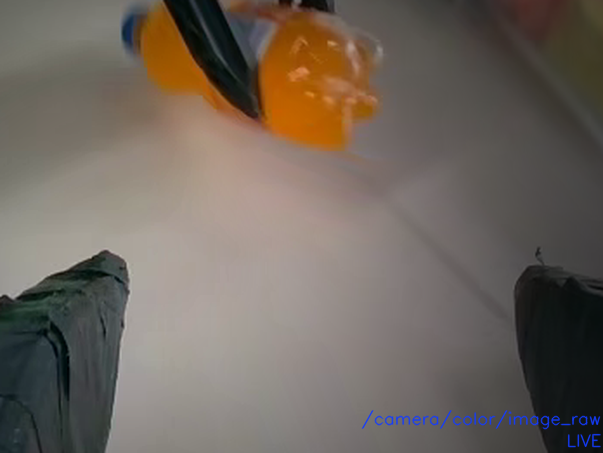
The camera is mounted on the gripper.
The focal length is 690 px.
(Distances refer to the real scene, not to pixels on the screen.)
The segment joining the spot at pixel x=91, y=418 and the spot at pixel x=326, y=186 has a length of twenty-nine centimetres.
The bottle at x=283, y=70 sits thirty centimetres from the camera.
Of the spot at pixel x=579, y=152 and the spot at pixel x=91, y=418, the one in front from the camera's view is the spot at pixel x=91, y=418.
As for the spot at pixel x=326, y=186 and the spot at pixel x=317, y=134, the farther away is the spot at pixel x=326, y=186.
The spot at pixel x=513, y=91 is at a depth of forty-seven centimetres.
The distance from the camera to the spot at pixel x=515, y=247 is thirty-seven centimetres.
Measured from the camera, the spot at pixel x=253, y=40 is thirty centimetres away.
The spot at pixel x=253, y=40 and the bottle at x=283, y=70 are two centimetres apart.
